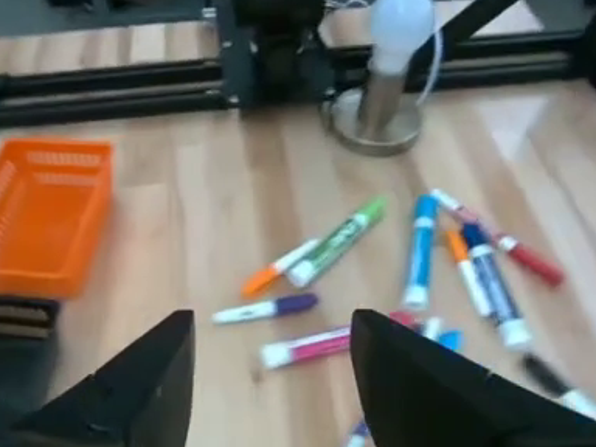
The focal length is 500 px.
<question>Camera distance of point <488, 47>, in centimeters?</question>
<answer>~63.6 cm</answer>
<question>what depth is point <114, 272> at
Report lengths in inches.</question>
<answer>~17.2 in</answer>
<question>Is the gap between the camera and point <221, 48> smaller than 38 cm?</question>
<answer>No</answer>
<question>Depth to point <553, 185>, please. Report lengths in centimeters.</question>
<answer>~53.1 cm</answer>
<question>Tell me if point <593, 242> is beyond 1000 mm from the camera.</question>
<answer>No</answer>
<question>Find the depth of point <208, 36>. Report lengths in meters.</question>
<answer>~0.657 m</answer>
